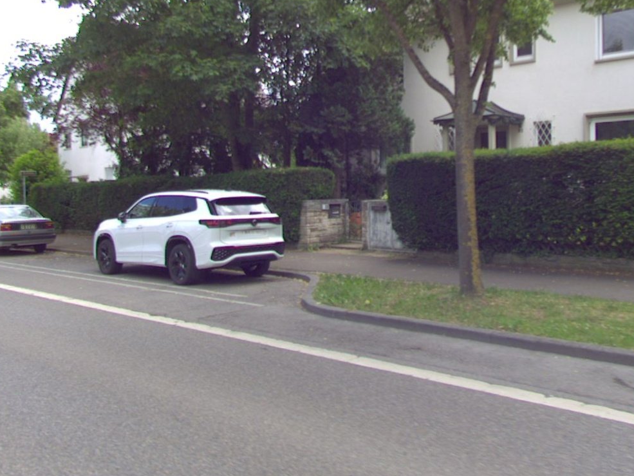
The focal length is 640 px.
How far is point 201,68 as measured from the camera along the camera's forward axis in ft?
47.6

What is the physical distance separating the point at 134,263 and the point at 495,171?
7.00 metres

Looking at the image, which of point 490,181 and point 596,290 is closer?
point 596,290

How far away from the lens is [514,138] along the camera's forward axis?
62.3 ft

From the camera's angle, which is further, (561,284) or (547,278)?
(547,278)

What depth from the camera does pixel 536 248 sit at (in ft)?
37.0

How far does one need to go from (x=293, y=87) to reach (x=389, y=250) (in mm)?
4801

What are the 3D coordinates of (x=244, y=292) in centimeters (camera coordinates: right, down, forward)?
(-119, 86, 1083)

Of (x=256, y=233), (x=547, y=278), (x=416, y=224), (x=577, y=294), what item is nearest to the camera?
(x=577, y=294)

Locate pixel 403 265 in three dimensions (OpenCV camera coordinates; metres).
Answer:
(1.75, 0.53, 12.79)

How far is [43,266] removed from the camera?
16335 millimetres

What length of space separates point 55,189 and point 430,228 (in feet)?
58.0

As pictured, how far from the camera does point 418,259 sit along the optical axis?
1369 centimetres

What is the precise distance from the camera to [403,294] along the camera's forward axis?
30.9 ft

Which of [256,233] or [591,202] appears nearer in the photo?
[591,202]

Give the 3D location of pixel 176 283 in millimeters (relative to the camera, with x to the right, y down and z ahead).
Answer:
(-2447, 760, 11473)

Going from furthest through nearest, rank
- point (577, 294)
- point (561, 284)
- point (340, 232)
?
point (340, 232), point (561, 284), point (577, 294)

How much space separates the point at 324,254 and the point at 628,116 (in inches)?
353

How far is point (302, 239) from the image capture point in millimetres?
15695

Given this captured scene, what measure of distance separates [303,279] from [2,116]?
1631 cm

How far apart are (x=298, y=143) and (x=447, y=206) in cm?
728

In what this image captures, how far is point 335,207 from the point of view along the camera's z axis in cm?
1635

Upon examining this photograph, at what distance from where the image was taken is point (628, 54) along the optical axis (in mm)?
16497
